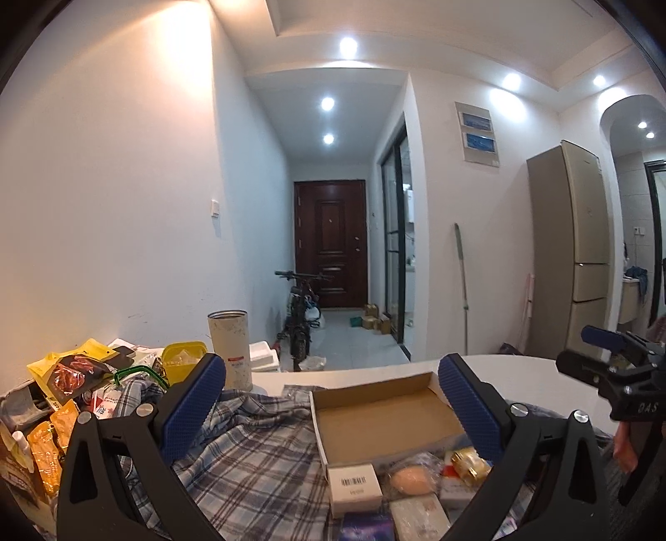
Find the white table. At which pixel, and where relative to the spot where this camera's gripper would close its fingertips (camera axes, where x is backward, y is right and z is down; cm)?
(524, 370), offset (-34.2, 47.5, 18.7)

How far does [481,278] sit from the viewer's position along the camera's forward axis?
1.56 metres

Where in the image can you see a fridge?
(570, 250)

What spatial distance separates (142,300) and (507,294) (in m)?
2.14

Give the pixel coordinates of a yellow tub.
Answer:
[183, 358]

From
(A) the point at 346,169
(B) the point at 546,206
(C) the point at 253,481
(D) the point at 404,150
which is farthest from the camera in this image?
(A) the point at 346,169

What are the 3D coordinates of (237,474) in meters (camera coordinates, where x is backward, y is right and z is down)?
(-0.251, -0.128, 0.257)

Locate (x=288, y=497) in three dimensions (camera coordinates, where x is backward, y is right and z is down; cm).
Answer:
(-22.2, -5.4, 26.0)

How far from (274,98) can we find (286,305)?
2.59 metres

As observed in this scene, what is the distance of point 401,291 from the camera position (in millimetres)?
2674

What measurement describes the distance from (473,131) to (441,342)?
1.56 m

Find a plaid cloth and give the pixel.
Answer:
[254, 453]

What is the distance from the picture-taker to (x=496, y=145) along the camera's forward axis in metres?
1.45

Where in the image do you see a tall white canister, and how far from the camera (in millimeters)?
(230,345), 453 millimeters

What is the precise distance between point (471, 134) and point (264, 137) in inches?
73.80

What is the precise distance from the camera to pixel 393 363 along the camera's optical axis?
7.371 feet

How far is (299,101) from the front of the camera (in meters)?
2.01

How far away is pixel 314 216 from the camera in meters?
4.23

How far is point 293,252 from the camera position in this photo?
4.16m

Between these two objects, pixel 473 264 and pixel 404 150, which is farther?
pixel 404 150

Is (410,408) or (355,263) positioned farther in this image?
(355,263)

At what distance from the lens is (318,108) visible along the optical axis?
216.5 centimetres

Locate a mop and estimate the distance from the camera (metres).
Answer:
(462,270), 1.541 metres
